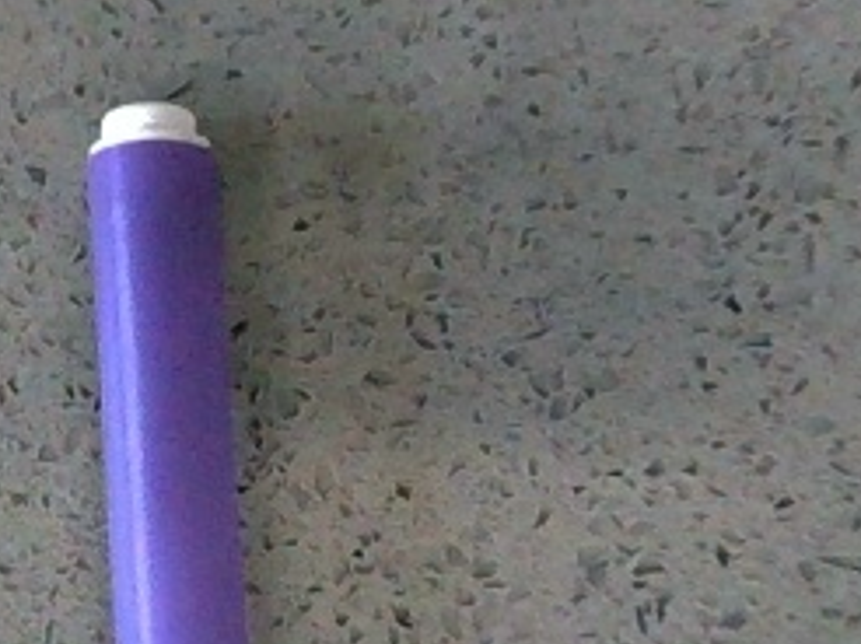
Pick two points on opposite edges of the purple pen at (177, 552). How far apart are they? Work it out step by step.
Actual size ≈ 1.5 cm
Endpoints: (113, 556), (239, 549)
Size in the image = √((239 − 113)² + (556 − 549)²) = 126 px
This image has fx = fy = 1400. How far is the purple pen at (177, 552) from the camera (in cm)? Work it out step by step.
Depth = focal length × actual size / size in the image = 1400 × 1.5 / 126 = 16.7 cm
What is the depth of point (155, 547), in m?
0.16
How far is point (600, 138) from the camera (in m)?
0.18
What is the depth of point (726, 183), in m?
0.18
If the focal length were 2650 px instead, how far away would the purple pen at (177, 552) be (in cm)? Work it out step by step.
Depth = focal length × actual size / size in the image = 2650 × 1.5 / 126 = 31.5 cm
